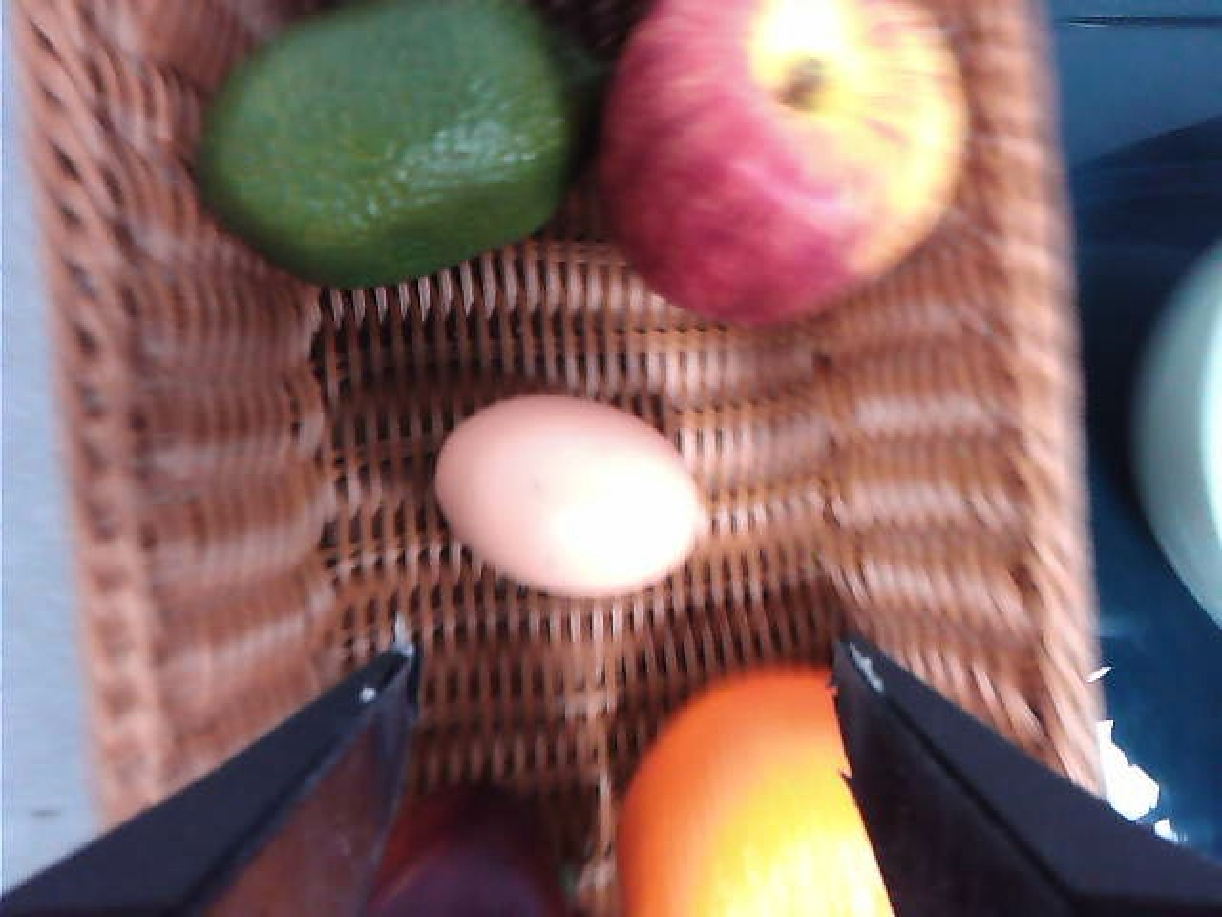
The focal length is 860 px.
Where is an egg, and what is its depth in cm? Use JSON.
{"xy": [566, 491], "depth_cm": 18.2}
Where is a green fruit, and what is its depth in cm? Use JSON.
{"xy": [396, 138], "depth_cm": 16.2}
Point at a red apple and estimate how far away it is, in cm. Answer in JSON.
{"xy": [783, 153], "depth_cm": 15.8}
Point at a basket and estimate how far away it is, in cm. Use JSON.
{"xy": [881, 447], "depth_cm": 21.9}
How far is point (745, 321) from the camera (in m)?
0.198
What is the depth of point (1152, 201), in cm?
25.9
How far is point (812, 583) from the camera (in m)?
0.234
